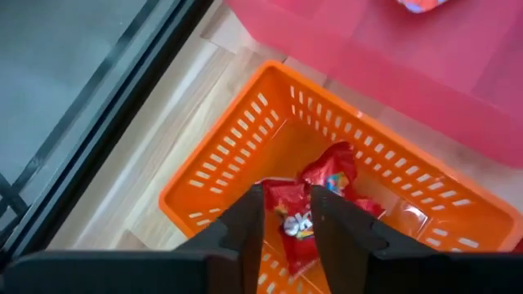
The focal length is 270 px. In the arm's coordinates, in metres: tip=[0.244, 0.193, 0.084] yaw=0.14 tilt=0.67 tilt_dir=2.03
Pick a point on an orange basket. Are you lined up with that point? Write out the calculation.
Orange basket: pixel (212, 176)
Going straight down, the gripper lands at: (304, 206)
Offset right in the image ≈ -0.061 m
Offset up in the image ≈ 0.021 m
Image right, in the arm's axes = (cos(yaw), sin(yaw)) = (cos(0.14), sin(0.14)) = (0.990, 0.140)
Image up, in the arm's axes = (-sin(yaw), cos(yaw)) = (-0.140, 0.990)
Move = offset right * image right + offset up * image up = -0.061 * (0.990, 0.140) + 0.021 * (-0.140, 0.990) = (-0.063, 0.012) m
Target = tip + move = (0.244, 0.193) + (-0.063, 0.012) = (0.181, 0.205) m
Distance to move = sqrt((-0.063)^2 + 0.012^2) = 0.064 m
Lined up (within 0.02 m)? 0.064 >= 0.02, so no
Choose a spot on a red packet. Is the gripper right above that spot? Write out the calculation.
Red packet: pixel (296, 229)
Going straight down, the gripper lands at: (304, 206)
Offset right in the image ≈ -0.007 m
Offset up in the image ≈ -0.014 m
Image right, in the arm's axes = (cos(yaw), sin(yaw)) = (cos(0.14), sin(0.14)) = (0.990, 0.140)
Image up, in the arm's axes = (-sin(yaw), cos(yaw)) = (-0.140, 0.990)
Move = offset right * image right + offset up * image up = -0.007 * (0.990, 0.140) + (-0.014) * (-0.140, 0.990) = (-0.005, -0.015) m
Target = tip + move = (0.244, 0.193) + (-0.005, -0.015) = (0.239, 0.178) m
Distance to move = sqrt((-0.005)^2 + (-0.015)^2) = 0.016 m
Lined up (within 0.02 m)? 0.016 < 0.02, so yes
